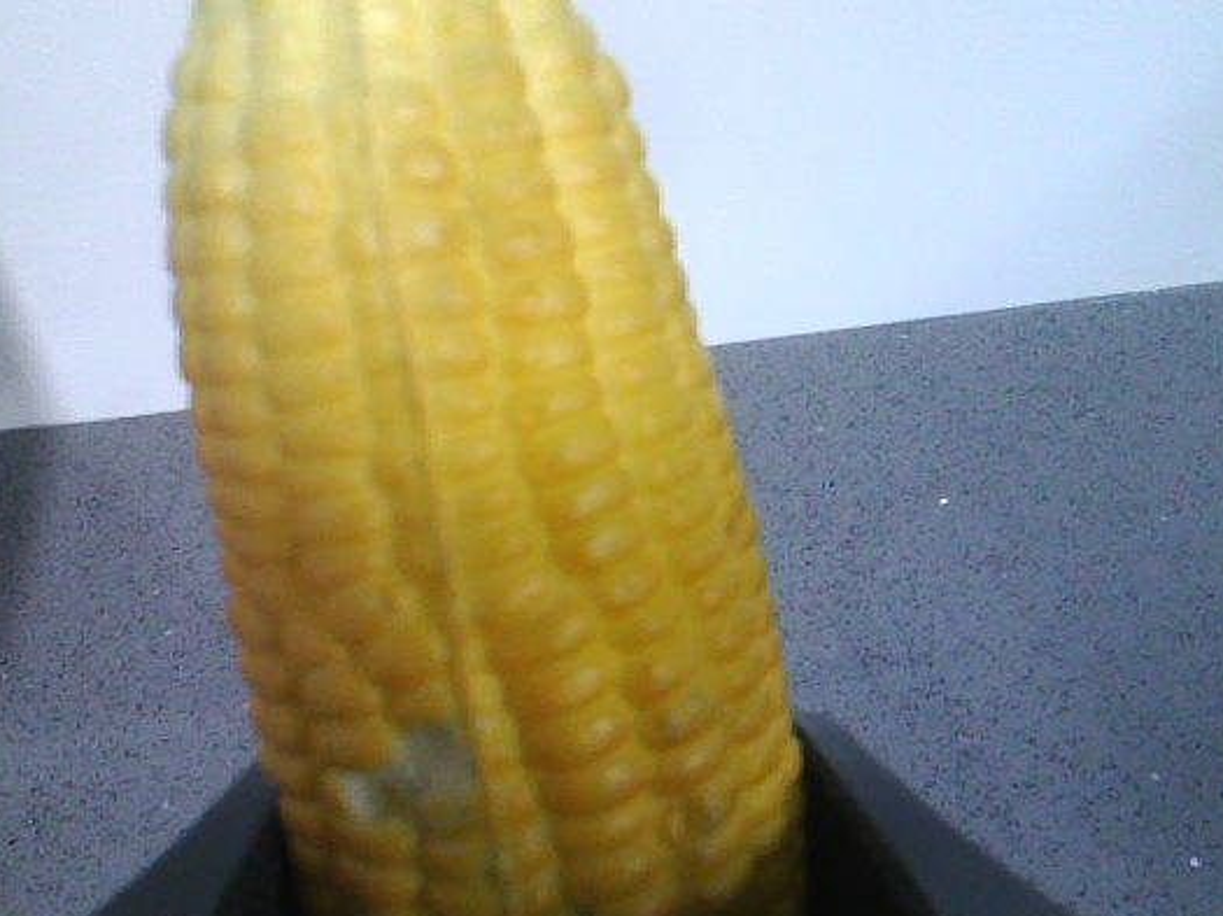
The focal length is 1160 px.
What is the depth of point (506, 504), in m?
0.088
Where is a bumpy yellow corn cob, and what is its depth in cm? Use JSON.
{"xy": [502, 611], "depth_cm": 8.9}
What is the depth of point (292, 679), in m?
0.093
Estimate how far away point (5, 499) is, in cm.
58.4
